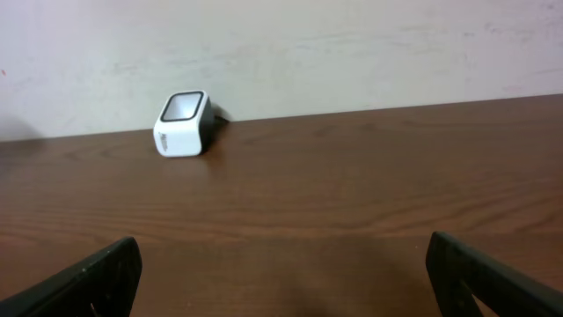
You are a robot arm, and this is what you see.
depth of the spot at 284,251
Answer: roughly 30.4 cm
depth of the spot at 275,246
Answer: roughly 31.1 cm
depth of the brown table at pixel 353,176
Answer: roughly 40.0 cm
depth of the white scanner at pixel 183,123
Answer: roughly 48.9 cm
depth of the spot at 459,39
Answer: roughly 49.8 cm
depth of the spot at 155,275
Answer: roughly 30.0 cm
